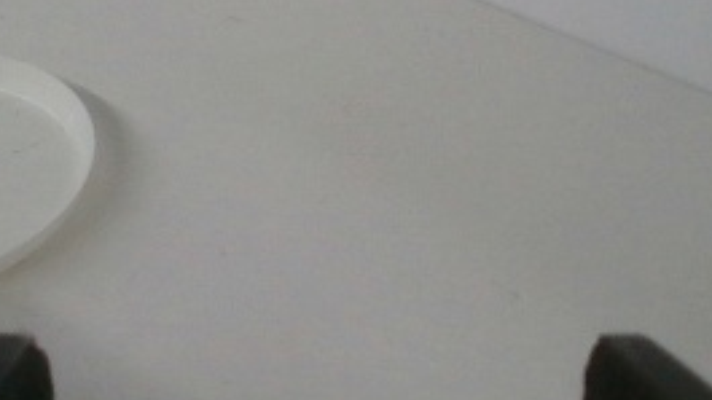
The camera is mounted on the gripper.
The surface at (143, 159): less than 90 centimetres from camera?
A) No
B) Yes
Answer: B)
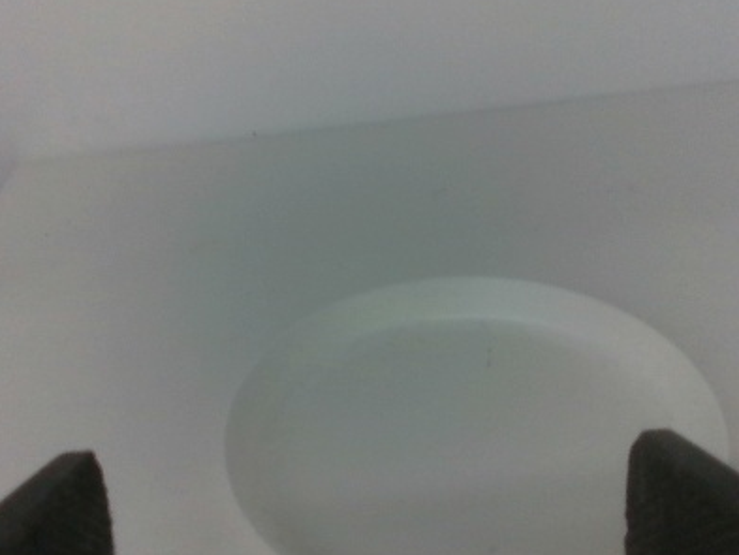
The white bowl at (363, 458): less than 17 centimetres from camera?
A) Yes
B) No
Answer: B)
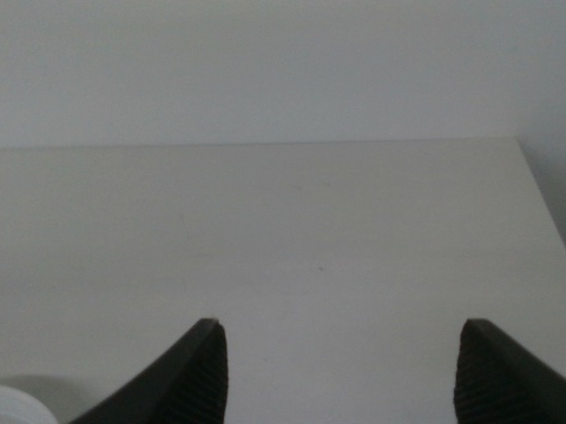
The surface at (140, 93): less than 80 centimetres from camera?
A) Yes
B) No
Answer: A)
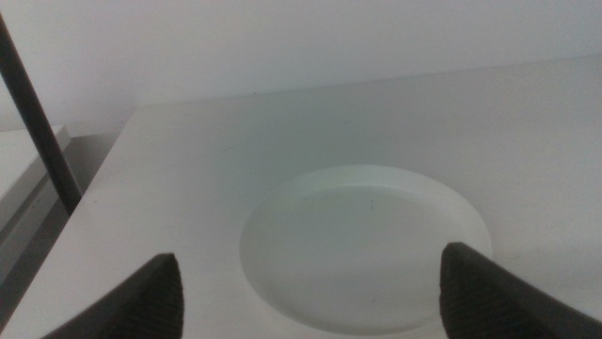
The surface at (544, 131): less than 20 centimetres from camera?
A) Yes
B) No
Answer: B)
